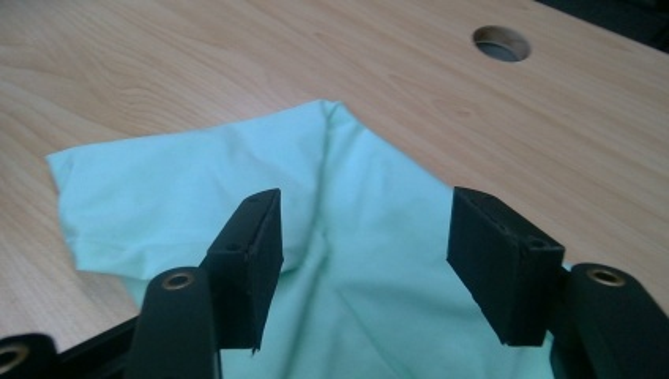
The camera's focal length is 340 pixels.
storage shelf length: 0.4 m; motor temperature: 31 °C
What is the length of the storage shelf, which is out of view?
0.4 m
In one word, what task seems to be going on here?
Folding
Ranking point [59, 215] and point [532, 177] by distance from the camera, which comes out farther?
point [532, 177]
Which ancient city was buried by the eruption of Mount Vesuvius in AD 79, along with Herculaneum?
Pompeii
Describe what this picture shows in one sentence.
A black two-fingered gripper is above a mint-green piece of fabric, which looks like a shirt, lying on a light wood-grain table with a round hole in it.
